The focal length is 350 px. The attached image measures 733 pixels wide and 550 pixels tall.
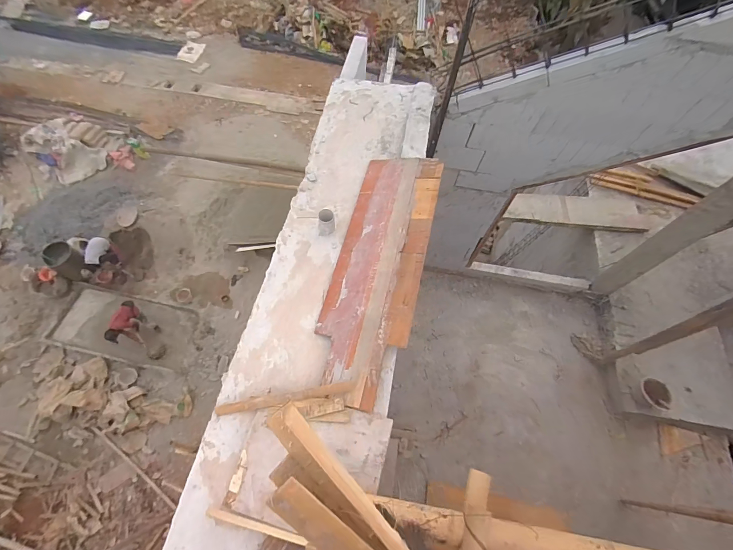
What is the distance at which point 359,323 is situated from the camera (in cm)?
138.9

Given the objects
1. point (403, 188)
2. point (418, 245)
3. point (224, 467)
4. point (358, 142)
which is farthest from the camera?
point (358, 142)

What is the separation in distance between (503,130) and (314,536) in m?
2.245

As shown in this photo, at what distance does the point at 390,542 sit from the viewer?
31.9 cm

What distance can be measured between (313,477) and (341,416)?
0.964 meters

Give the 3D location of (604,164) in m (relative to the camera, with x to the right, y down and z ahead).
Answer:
(1.421, -0.659, 2.106)

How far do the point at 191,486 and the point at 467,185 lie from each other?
7.472 ft

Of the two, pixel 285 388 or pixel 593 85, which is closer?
pixel 285 388

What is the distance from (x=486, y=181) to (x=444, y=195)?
0.325 meters

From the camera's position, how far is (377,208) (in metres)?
1.646

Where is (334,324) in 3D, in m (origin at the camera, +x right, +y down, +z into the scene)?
(-0.131, 0.200, 1.431)

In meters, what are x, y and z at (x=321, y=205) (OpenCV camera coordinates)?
(-0.220, -0.340, 1.715)

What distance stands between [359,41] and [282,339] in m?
2.028

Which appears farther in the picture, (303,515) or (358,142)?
(358,142)

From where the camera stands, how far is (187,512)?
1149 mm

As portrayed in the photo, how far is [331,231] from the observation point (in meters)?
1.627

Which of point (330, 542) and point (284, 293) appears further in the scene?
point (284, 293)

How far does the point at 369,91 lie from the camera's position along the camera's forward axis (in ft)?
6.642

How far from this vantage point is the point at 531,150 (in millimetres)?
2160

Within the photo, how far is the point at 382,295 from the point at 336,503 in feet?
3.601

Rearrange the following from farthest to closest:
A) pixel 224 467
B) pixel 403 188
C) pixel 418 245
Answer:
1. pixel 403 188
2. pixel 418 245
3. pixel 224 467

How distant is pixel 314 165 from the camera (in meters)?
1.827

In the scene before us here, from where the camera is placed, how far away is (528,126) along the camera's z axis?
80.03 inches
